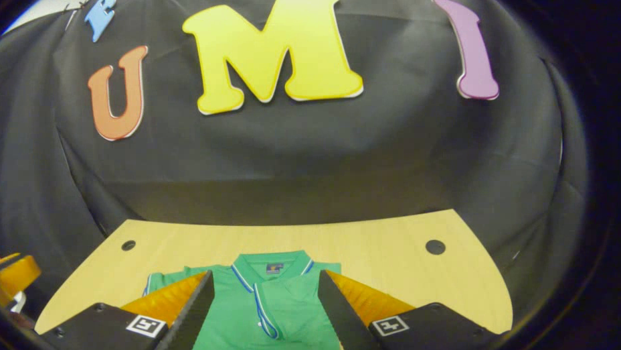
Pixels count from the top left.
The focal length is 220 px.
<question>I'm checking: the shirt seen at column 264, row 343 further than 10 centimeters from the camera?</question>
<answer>yes</answer>
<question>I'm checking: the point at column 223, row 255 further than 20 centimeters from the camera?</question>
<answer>yes</answer>
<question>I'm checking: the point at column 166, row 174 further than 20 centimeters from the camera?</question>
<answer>yes</answer>
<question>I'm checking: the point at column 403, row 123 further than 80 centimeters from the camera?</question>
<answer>no</answer>
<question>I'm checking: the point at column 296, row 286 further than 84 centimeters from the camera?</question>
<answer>no</answer>
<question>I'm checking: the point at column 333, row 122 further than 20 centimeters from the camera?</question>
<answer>yes</answer>
